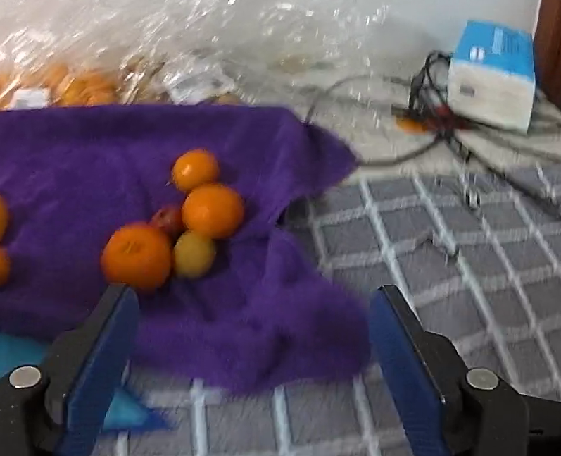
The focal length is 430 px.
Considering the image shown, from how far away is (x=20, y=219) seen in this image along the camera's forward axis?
301 millimetres

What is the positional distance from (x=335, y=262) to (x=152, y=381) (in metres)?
0.137

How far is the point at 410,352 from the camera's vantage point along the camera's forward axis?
86mm

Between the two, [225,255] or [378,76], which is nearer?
[225,255]

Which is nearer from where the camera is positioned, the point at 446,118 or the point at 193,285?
the point at 193,285

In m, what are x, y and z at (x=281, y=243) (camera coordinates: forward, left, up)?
(0.252, 0.000, -0.009)

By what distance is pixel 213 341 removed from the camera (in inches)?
8.24

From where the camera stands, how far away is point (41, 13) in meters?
0.366

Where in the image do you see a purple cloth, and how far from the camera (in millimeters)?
(119,152), 354 millimeters

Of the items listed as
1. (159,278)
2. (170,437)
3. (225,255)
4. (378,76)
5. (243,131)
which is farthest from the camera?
(378,76)

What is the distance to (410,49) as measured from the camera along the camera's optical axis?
1.625 ft

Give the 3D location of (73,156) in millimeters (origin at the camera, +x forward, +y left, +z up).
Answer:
(353, 185, 61)

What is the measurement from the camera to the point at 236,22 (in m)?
0.382

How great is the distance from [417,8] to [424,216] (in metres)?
0.307

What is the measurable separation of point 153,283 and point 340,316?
11.0 cm

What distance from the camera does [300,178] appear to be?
0.294 m

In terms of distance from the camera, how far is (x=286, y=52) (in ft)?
1.341

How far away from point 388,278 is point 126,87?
0.301 meters

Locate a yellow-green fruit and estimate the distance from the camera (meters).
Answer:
[194, 254], 0.259 meters
